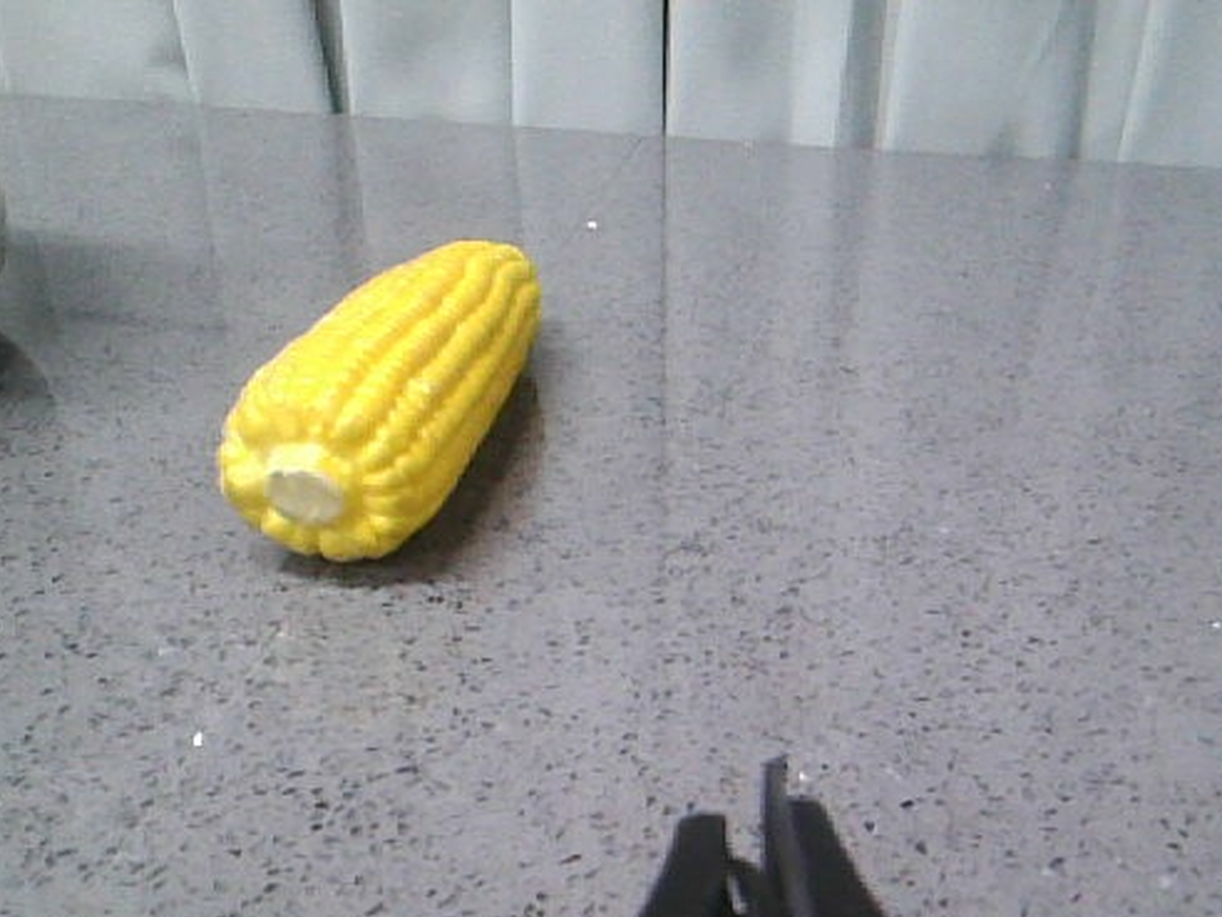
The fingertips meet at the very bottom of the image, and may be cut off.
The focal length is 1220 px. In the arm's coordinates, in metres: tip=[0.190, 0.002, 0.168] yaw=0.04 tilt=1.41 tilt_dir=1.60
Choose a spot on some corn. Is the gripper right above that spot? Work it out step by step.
Corn: pixel (351, 436)
Where the gripper would land: below the picture
Error right in the picture ≈ -0.087 m
Error up in the picture ≈ 0.163 m
Picture right, in the arm's axes = (cos(yaw), sin(yaw)) = (cos(0.04), sin(0.04)) = (0.999, 0.040)
Picture up, in the arm's axes = (-sin(yaw), cos(yaw)) = (-0.040, 0.999)
Move = error right × picture right + error up × picture up = -0.087 × (0.999, 0.040) + 0.163 × (-0.040, 0.999) = (-0.093, 0.159) m
New position = tip + move = (0.190, 0.002) + (-0.093, 0.159) = (0.097, 0.161) m
Length of the move = √((-0.093)² + 0.159²) = 0.184 m
Lined up (within 0.02 m)? 0.184 ≥ 0.02, so no
